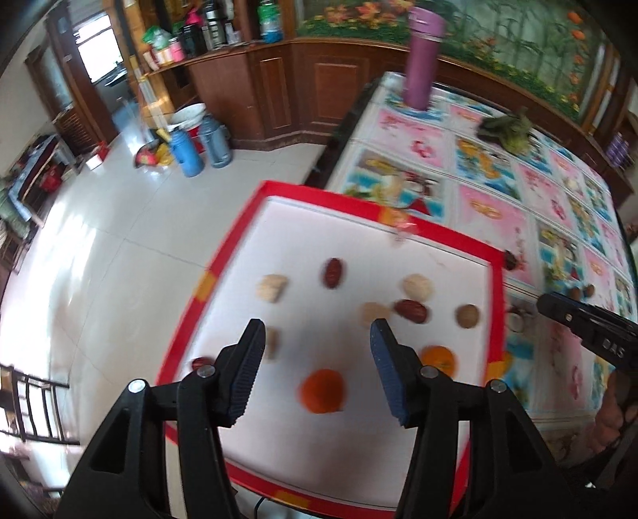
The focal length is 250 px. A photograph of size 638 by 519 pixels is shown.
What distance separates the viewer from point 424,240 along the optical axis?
0.232 meters

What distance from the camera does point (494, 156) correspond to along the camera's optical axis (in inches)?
12.89

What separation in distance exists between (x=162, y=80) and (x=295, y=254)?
1899 mm

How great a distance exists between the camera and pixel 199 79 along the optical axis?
3.401 feet

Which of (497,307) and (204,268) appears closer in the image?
(497,307)

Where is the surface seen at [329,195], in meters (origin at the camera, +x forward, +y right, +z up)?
(0.233, 0.013, 0.066)

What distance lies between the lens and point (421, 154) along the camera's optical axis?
321 mm

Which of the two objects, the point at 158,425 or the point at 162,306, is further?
the point at 162,306

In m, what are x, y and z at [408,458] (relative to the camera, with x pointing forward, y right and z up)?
(0.139, 0.074, -0.156)

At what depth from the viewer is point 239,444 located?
0.151 metres

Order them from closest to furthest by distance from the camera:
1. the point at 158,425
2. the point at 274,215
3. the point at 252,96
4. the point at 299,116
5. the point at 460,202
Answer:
the point at 158,425
the point at 274,215
the point at 460,202
the point at 252,96
the point at 299,116

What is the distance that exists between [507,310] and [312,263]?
0.722 ft

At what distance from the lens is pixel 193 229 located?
3.966 ft

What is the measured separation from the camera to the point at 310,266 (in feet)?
0.735

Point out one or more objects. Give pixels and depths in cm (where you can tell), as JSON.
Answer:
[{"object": "pale chunk", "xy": [373, 313]}, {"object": "red-rimmed tray", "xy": [223, 276], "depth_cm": 21.8}]

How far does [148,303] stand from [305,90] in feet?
4.740

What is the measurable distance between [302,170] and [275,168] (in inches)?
6.69

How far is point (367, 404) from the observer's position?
16.4 cm
